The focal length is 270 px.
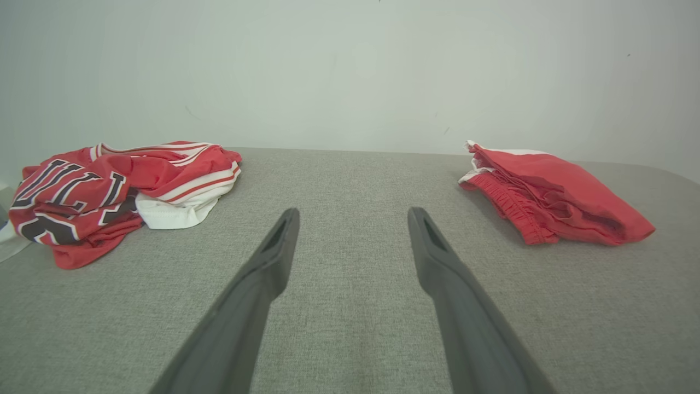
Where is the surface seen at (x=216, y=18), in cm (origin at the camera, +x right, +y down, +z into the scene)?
(-26.2, -37.1, 49.8)

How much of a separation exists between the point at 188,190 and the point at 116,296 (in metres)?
0.117

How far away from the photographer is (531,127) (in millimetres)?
632

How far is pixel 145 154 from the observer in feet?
1.104

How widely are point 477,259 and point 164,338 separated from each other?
26.1 cm

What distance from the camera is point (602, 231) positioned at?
0.838 feet

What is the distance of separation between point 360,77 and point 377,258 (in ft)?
1.512

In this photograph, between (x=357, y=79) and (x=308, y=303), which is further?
(x=357, y=79)

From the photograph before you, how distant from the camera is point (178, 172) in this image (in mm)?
292

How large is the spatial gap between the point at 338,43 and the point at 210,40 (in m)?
0.259

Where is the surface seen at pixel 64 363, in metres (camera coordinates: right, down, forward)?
(-0.193, 0.105, 0.163)

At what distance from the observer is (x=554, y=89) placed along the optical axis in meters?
0.589

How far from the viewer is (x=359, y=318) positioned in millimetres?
196

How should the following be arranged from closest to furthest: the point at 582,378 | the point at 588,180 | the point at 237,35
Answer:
the point at 582,378, the point at 588,180, the point at 237,35

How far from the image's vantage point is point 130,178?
0.888 feet

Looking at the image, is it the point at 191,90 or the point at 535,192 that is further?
the point at 191,90

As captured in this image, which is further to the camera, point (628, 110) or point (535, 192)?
point (628, 110)

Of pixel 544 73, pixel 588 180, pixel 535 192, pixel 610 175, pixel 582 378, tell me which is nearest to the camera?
pixel 582 378

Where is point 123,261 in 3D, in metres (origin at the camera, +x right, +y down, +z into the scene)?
(-0.205, 0.049, 0.230)

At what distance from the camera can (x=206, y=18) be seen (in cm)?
49.8

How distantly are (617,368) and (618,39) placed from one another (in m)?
0.724

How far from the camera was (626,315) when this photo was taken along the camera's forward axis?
0.207 metres

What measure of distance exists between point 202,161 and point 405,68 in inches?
18.13
